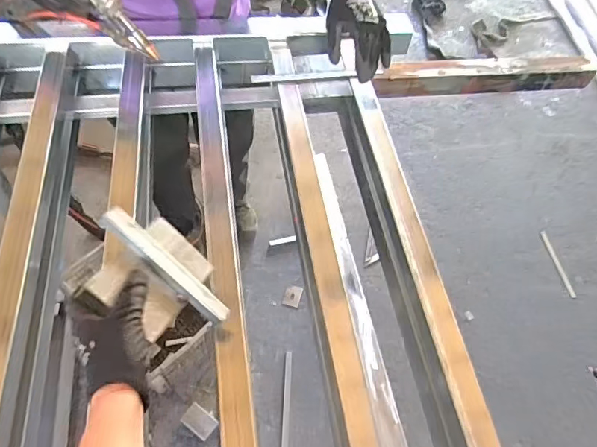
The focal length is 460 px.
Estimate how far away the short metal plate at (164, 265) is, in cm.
55.9
